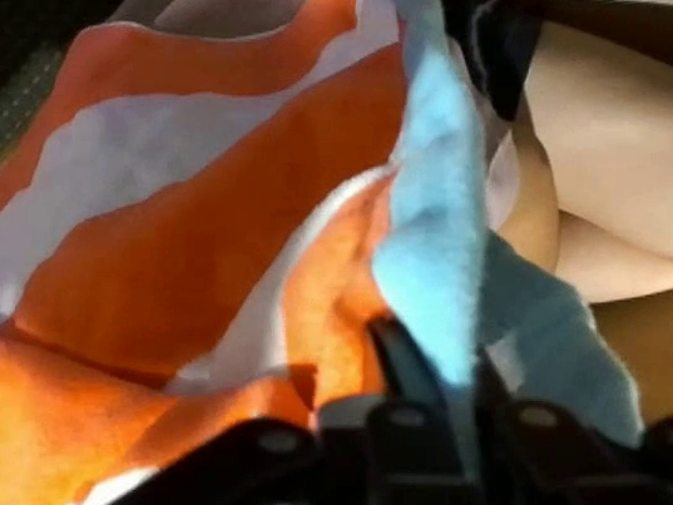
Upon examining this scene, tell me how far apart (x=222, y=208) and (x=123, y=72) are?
0.16m

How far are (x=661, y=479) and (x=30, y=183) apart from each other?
1.476 feet

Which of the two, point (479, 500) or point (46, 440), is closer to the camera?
point (479, 500)

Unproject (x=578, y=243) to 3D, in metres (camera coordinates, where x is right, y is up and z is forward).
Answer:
(0.200, 0.006, 0.788)

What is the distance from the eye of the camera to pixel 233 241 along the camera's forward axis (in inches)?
16.08

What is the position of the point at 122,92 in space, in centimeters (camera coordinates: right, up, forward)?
(-12.0, 8.9, 51.0)

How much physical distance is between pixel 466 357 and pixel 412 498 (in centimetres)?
5.3

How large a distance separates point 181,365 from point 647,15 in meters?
0.59

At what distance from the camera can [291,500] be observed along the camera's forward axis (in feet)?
0.38

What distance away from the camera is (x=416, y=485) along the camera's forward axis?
0.11 metres

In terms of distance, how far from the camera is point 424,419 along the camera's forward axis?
129mm

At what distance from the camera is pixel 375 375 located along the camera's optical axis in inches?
6.38

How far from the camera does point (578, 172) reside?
74.7 centimetres

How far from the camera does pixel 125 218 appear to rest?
1.445 ft

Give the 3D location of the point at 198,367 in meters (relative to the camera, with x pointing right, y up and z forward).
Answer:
(-0.059, -0.049, 0.387)

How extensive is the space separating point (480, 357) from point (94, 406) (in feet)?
0.84

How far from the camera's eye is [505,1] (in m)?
0.79

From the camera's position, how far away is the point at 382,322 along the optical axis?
0.17 m

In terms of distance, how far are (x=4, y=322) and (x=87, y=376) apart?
0.10 m
